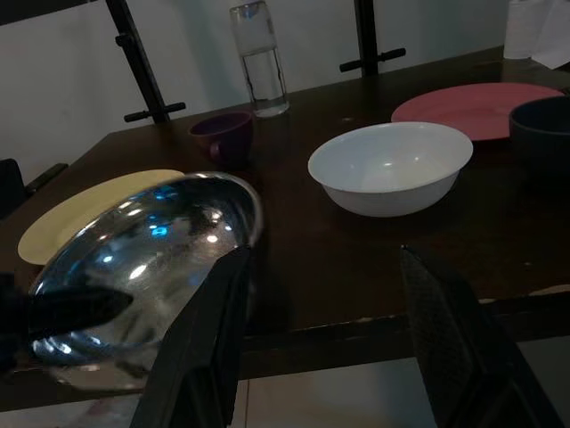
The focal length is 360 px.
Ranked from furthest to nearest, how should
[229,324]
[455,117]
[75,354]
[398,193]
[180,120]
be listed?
[180,120], [455,117], [398,193], [75,354], [229,324]

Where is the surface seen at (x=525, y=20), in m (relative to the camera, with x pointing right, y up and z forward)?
(0.410, 0.324, 0.617)

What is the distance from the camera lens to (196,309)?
7.5 cm

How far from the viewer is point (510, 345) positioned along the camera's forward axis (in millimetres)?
69

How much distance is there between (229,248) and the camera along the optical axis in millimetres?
280

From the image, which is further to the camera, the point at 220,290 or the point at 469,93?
the point at 469,93

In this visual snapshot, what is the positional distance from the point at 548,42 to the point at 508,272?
55.9 centimetres

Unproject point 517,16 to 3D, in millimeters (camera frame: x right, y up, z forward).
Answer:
(405, 337, 631)

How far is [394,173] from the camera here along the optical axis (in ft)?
1.225

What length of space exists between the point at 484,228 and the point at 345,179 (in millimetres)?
134

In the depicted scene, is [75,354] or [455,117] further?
[455,117]

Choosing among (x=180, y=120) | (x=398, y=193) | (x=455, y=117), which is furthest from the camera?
(x=180, y=120)

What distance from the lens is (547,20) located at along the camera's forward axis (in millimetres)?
594

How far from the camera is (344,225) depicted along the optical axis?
0.333 metres

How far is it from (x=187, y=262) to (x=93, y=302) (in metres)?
0.069

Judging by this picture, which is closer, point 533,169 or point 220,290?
point 220,290

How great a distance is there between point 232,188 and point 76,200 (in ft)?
1.081

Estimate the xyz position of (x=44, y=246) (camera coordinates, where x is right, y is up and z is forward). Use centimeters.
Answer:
(-27.8, -4.2, 41.7)

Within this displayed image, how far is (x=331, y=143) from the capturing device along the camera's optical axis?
15.19 inches

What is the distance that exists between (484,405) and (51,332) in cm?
23.8

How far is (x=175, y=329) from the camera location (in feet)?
0.237

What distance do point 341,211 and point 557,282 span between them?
0.175 meters

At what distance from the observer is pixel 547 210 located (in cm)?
28.8
